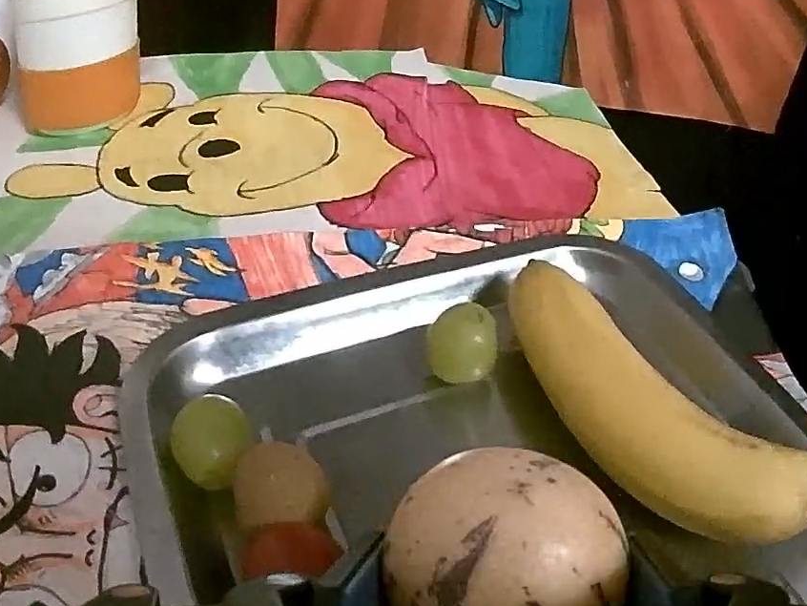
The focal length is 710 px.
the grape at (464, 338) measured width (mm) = 23
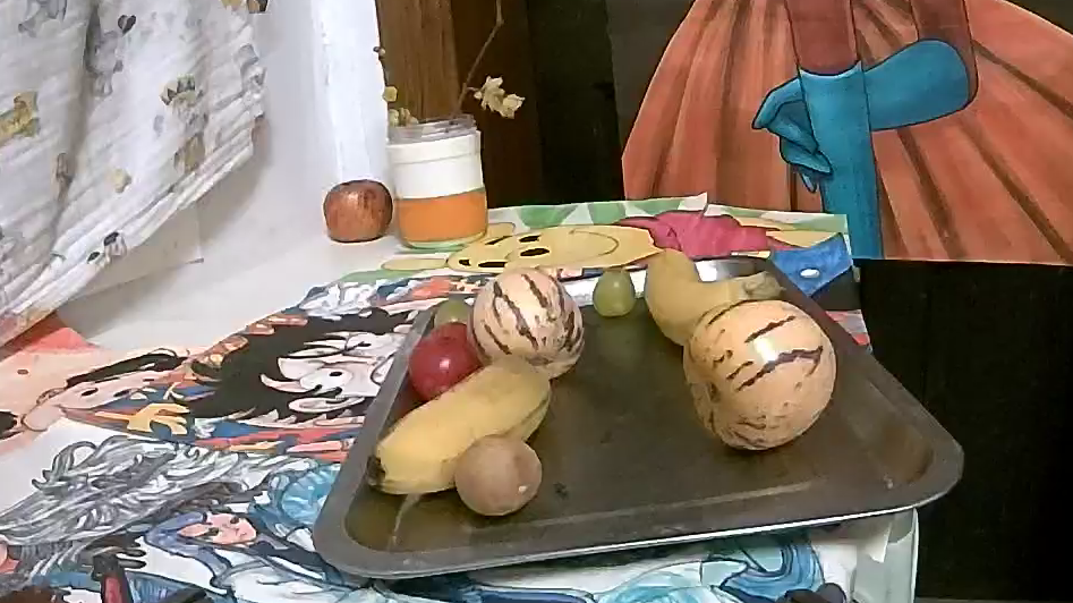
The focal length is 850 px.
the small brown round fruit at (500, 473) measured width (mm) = 27
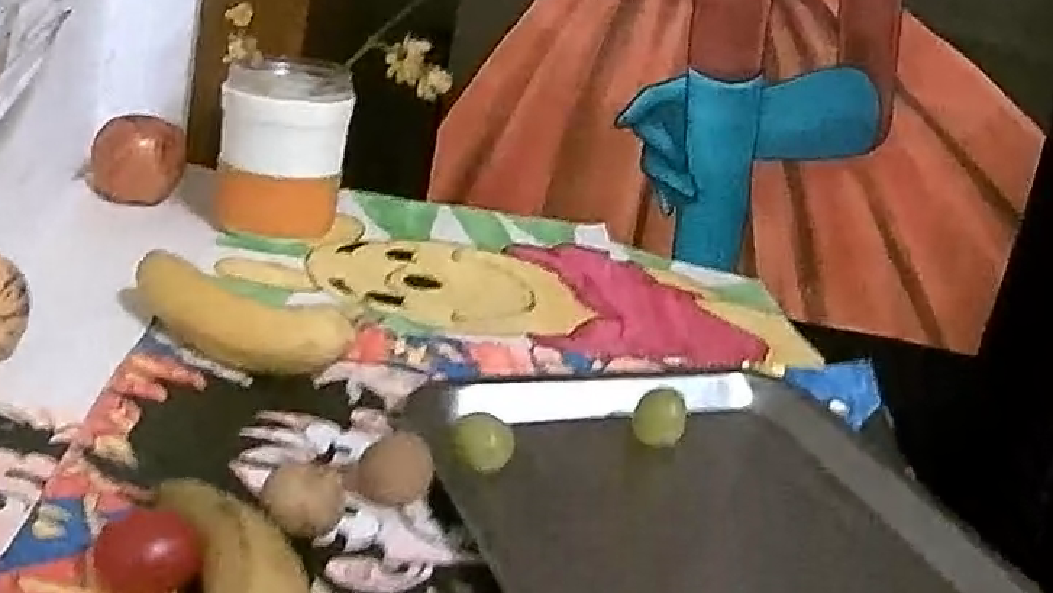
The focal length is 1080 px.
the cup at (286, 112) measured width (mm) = 78
